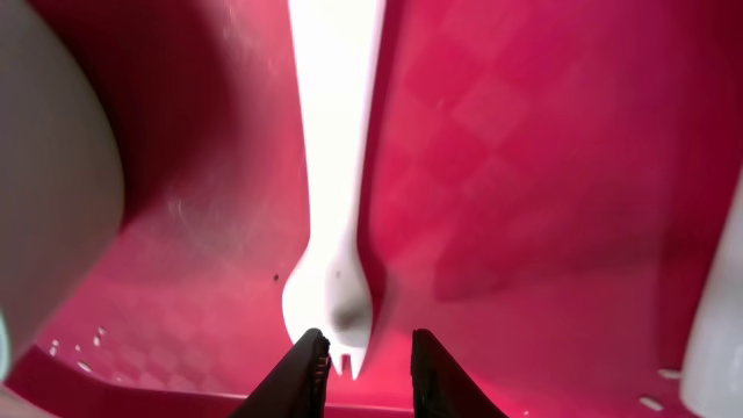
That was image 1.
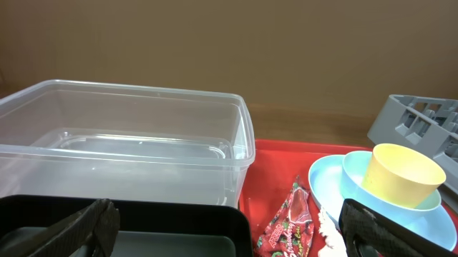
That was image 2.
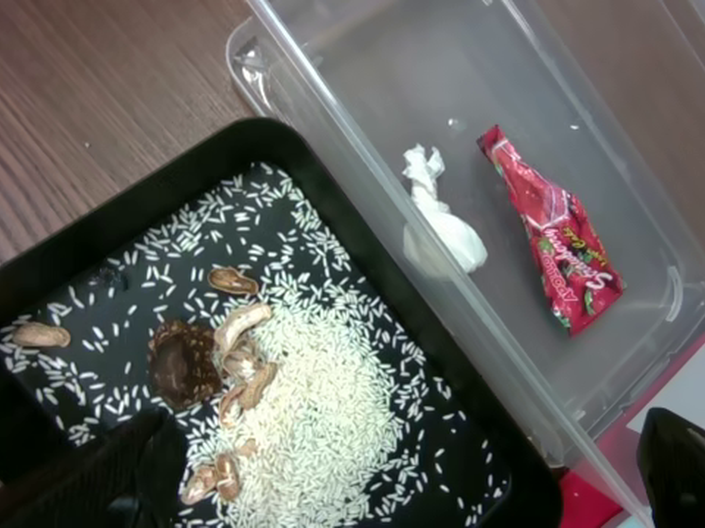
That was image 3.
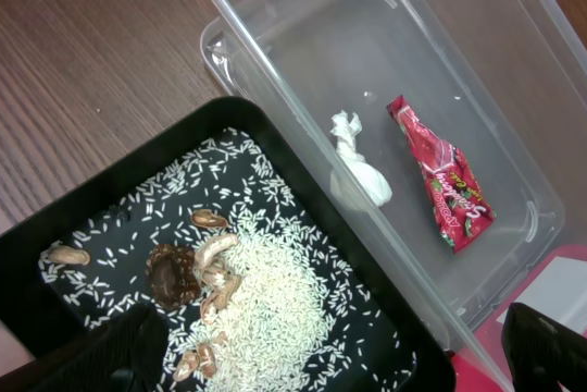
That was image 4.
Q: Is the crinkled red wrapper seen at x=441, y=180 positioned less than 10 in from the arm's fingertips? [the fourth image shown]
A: yes
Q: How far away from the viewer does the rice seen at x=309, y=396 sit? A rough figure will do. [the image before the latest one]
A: Looks like 10 in.
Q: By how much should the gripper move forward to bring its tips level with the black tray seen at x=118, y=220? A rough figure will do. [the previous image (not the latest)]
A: The black tray seen at x=118, y=220: 5 in.
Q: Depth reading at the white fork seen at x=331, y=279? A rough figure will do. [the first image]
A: Its depth is about 4 in.
